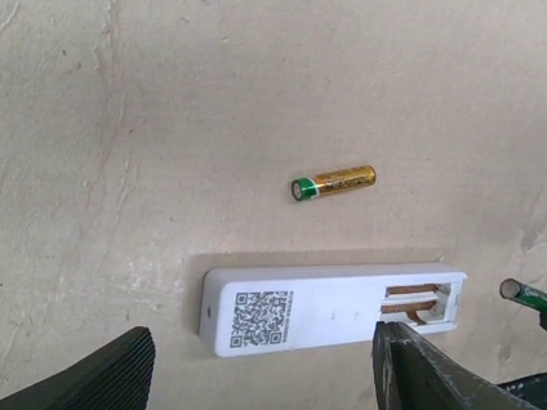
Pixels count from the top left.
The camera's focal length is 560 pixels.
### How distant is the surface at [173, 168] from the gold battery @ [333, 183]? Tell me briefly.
Looks like 75 millimeters.

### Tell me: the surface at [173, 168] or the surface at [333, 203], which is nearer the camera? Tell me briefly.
Should be the surface at [173, 168].

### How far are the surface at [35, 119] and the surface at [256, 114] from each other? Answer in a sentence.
I'd say 88 millimeters.

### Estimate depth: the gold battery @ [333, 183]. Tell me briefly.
Roughly 260 millimeters.

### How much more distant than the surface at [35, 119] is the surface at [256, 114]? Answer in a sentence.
I'd say 40 millimeters.

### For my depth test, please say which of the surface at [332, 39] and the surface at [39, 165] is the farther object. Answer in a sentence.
That's the surface at [332, 39].

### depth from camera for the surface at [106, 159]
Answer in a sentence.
The surface at [106, 159] sits about 218 millimeters away.

